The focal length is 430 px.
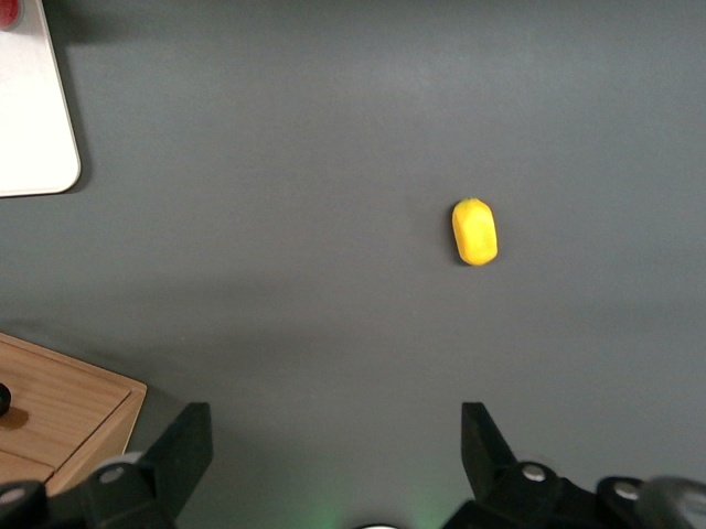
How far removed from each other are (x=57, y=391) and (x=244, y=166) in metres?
0.341

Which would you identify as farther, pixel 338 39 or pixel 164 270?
pixel 164 270

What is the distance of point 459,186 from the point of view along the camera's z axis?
1.718 ft

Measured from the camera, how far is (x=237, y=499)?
623mm

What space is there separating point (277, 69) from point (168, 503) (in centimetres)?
46.5

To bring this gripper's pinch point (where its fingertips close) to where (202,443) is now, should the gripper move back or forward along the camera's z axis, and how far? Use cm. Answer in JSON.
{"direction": "back", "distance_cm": 1.8}

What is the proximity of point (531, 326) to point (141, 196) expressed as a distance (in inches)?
20.75

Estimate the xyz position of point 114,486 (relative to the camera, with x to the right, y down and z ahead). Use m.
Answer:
(-0.055, 0.050, 0.096)

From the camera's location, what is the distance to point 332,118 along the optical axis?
19.49 inches

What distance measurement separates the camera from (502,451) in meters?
0.106

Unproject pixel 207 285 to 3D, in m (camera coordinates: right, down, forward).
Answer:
(-0.191, 0.027, 0.540)

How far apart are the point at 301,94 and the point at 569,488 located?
47.5cm

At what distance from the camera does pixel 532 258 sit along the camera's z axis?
1.811ft

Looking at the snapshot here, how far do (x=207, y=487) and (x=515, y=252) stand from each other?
1.795 ft

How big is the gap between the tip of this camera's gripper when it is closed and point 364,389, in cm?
44.9

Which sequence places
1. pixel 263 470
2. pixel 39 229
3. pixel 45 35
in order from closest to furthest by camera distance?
pixel 45 35 < pixel 39 229 < pixel 263 470

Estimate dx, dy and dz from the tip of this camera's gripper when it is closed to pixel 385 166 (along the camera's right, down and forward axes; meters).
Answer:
(0.043, -0.172, 0.358)

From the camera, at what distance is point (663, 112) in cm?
51.4

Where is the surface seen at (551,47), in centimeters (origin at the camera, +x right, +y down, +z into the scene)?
(22.3, -25.2, 48.8)

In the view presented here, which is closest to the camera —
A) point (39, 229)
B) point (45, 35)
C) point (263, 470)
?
point (45, 35)

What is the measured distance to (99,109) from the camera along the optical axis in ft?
1.575

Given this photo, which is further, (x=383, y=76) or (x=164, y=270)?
(x=164, y=270)

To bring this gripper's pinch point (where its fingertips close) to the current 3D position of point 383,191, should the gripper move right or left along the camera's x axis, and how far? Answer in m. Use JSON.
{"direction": "right", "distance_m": 0.040}

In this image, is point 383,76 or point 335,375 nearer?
point 383,76

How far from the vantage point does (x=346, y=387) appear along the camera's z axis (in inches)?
23.06

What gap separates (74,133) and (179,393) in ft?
1.147

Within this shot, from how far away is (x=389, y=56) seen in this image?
0.481 m
